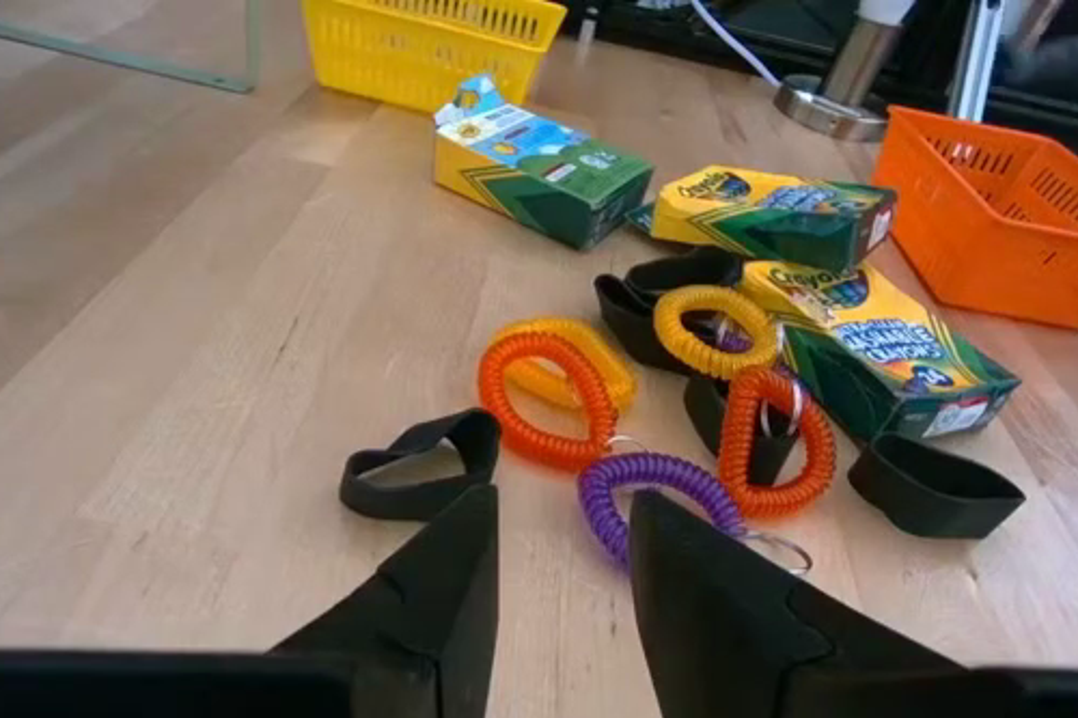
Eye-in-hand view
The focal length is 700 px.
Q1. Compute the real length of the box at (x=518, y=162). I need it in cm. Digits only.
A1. 13.3

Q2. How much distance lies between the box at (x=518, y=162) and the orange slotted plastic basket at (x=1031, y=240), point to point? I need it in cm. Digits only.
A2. 30.4

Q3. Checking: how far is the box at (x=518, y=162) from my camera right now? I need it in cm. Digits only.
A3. 41.0

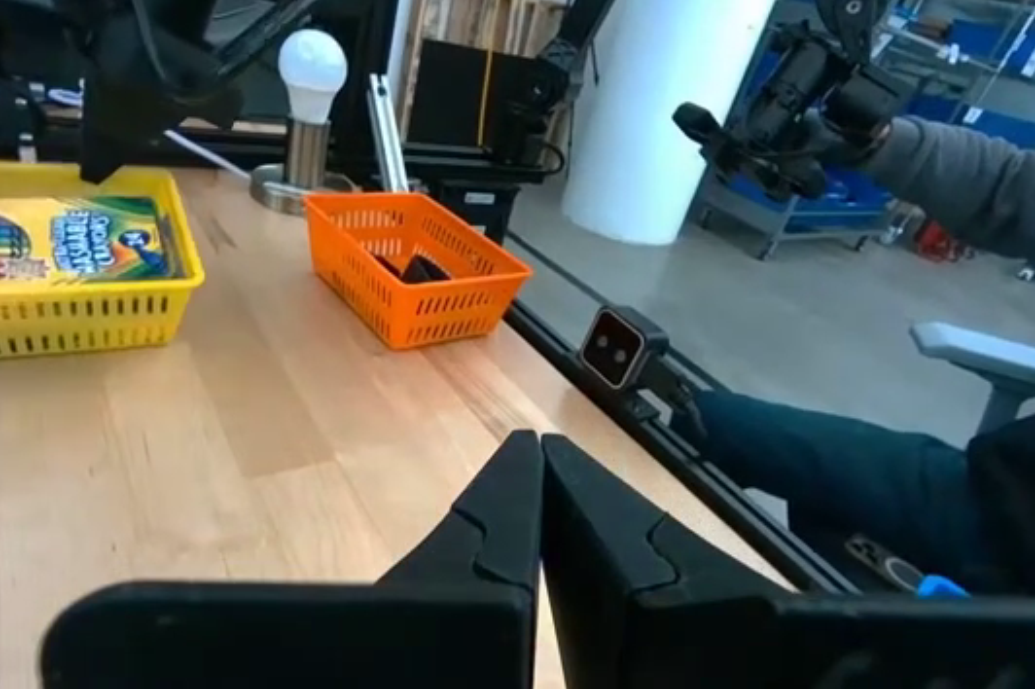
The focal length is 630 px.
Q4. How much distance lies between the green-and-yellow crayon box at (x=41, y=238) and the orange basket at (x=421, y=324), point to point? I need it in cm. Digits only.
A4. 23.7

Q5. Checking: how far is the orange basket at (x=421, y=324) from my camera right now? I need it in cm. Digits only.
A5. 44.4

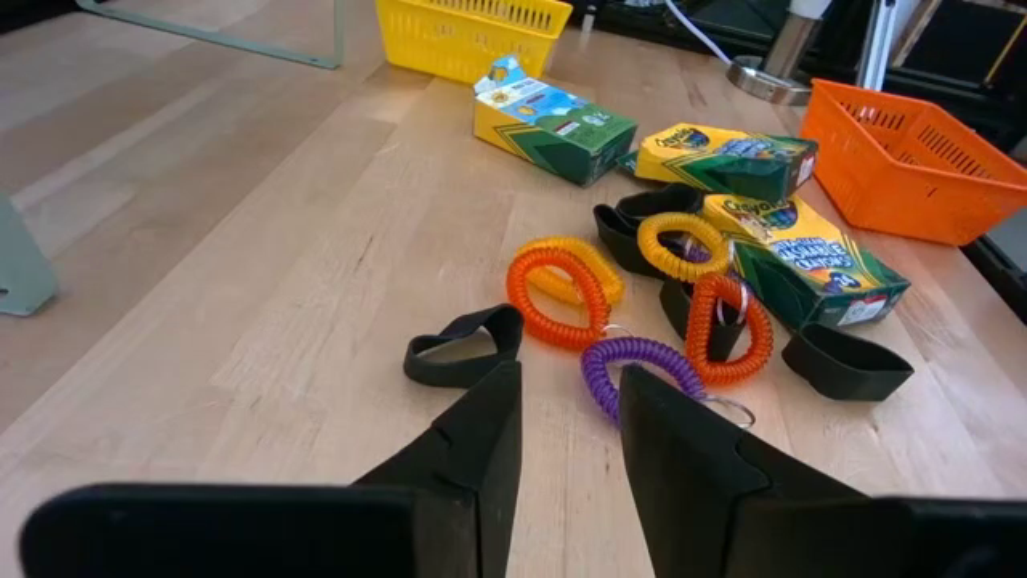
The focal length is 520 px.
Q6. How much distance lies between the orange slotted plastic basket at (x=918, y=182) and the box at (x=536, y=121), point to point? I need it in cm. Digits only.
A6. 30.6

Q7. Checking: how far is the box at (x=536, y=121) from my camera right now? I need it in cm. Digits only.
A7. 41.0

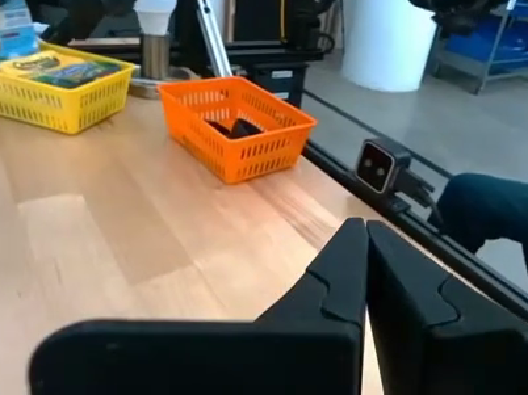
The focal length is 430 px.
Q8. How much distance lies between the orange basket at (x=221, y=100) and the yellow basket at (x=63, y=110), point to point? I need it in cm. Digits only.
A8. 17.3

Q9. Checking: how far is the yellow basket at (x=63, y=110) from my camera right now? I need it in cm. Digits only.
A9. 45.9

